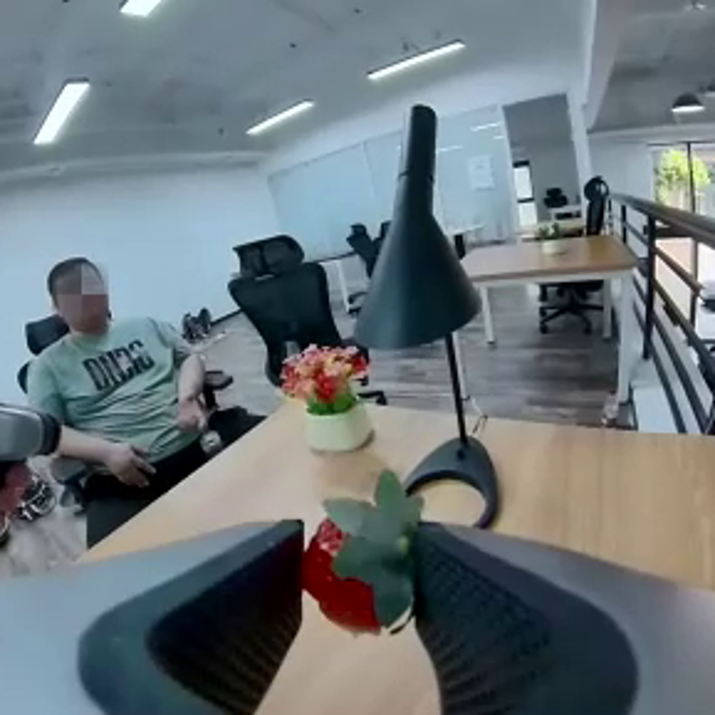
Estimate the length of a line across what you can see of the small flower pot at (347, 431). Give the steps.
Real size ≈ 12.1 cm
Edges: (307, 438), (369, 422)
Size in the image = √((369 - 307)² + (438 - 422)²) = 64 px
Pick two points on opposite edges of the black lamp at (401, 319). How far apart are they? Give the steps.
Real size ≈ 12.4 cm
Edges: (356, 324), (477, 312)
Size in the image = √((477 - 356)² + (324 - 312)²) = 122 px
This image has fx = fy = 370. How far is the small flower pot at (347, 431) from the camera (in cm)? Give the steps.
Distance from the camera = focal length × real size / size in the image = 370 × 12.1 / 64 = 70.0 cm
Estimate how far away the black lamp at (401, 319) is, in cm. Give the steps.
Distance from the camera = focal length × real size / size in the image = 370 × 12.4 / 122 = 37.6 cm
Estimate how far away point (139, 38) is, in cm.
285.6
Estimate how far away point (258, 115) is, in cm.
561.2
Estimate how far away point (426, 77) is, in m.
4.557
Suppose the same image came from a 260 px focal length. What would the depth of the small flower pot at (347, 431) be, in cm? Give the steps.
Distance from the camera = focal length × real size / size in the image = 260 × 12.1 / 64 = 49.2 cm
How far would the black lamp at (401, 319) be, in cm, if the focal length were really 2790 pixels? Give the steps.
Distance from the camera = focal length × real size / size in the image = 2790 × 12.4 / 122 = 283.6 cm
